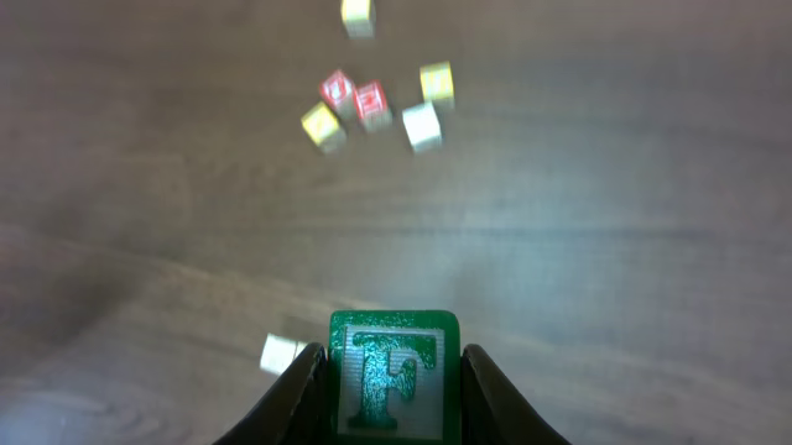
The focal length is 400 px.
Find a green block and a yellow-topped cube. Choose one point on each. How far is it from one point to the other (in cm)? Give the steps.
Green block: pixel (394, 346), depth ≈ 9.0 cm
Yellow-topped cube: pixel (436, 73), depth ≈ 38.8 cm
Difference in the image plane ≈ 17.6 cm
Depth difference = 38.8 − 9.0 = 29.8 cm
Distance = √(difference in the image plane² + depth difference²) = √(17.6² + 29.8²) = 34.6 cm
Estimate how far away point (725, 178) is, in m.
0.351
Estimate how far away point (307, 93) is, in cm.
44.9
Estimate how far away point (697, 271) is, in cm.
34.3
